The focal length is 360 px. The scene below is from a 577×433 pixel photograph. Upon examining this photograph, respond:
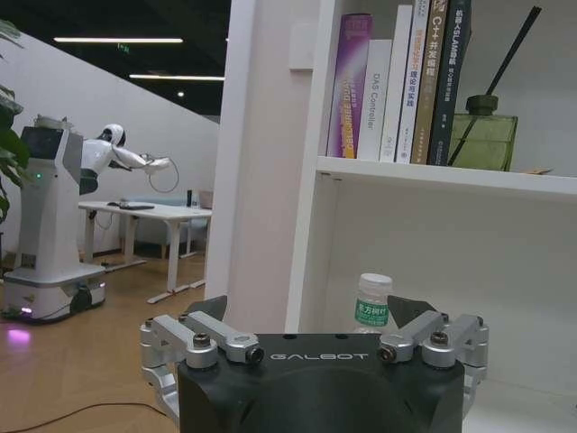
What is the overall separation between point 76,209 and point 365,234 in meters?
2.346

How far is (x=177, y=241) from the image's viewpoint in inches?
116.62

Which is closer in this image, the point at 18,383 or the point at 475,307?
the point at 475,307

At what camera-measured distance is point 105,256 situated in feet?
13.139

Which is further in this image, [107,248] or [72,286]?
[107,248]

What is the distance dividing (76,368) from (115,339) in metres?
0.354

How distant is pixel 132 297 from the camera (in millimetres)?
2932

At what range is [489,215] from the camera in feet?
2.010

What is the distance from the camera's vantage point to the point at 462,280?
63.0cm

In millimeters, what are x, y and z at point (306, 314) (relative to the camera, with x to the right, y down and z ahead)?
(26, 135, 518)

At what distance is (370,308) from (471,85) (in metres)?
0.444

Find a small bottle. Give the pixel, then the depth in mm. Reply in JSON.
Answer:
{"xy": [371, 306], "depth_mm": 427}

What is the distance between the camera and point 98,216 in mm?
3852

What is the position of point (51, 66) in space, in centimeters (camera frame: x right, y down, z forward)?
(-225.4, -147.8, 335.7)

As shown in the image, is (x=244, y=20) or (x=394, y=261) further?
(x=244, y=20)

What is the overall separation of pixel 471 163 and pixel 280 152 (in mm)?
351

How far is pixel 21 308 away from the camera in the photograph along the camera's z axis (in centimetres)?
222.6

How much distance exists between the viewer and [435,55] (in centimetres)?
45.2
